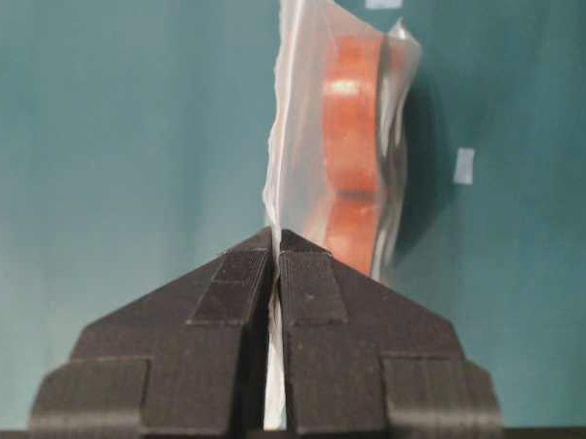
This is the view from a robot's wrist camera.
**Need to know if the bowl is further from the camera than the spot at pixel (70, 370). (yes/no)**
not in this picture

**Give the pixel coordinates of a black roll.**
no black roll visible

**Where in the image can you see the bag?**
(349, 129)

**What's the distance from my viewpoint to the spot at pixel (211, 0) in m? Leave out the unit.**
0.332

